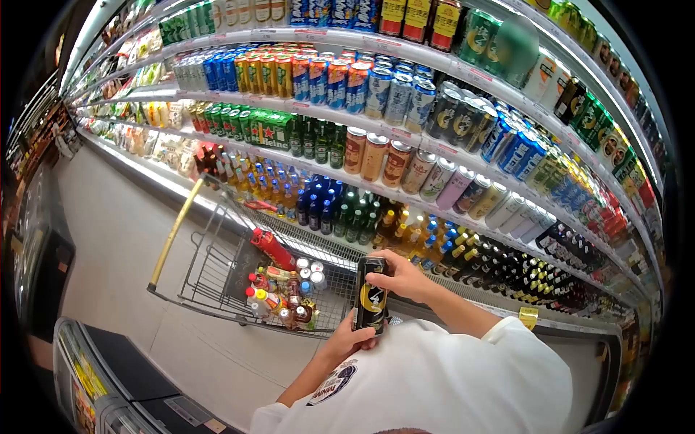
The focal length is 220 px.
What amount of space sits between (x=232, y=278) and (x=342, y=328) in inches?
22.87

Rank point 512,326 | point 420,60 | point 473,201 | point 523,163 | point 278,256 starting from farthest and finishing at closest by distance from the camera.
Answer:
point 278,256 > point 473,201 > point 523,163 > point 420,60 > point 512,326

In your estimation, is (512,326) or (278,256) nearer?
(512,326)

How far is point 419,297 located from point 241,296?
74.3cm

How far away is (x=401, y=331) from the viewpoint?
1.211 feet

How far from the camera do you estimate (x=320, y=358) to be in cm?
37.8

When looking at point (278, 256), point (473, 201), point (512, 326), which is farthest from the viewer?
point (278, 256)

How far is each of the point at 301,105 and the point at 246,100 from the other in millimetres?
238

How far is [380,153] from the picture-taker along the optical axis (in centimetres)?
77.1

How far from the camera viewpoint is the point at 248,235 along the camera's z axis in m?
0.91

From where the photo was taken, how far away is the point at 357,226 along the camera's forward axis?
1.04 m

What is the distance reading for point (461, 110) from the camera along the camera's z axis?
0.52m

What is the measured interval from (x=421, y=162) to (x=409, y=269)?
0.46m

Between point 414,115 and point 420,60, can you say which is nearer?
point 420,60

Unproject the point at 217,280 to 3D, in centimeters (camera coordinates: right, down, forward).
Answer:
(-46.8, 25.0, 73.0)

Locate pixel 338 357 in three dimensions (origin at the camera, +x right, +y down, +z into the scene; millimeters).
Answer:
(-3, 281, 375)

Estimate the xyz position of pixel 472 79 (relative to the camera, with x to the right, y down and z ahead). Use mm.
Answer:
(334, -343, 407)

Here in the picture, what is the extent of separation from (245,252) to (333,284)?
0.46 metres

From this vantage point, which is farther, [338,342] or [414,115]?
[414,115]

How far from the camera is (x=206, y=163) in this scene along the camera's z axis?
1.07 metres

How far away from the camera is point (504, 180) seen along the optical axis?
0.59 metres

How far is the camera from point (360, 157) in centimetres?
83.0

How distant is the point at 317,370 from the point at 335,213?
79.9 cm
